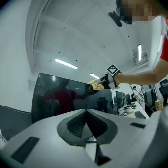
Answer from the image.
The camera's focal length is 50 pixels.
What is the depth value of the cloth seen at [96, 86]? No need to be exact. About 0.3 metres
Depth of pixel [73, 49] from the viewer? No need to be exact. About 2.2 metres
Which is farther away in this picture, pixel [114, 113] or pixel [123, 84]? Pixel [123, 84]
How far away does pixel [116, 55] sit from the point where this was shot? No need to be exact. About 2.4 metres
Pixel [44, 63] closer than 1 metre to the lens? No
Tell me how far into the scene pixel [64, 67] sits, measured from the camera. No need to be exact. About 3.1 metres
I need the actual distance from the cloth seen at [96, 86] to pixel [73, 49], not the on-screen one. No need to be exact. About 2.6 metres
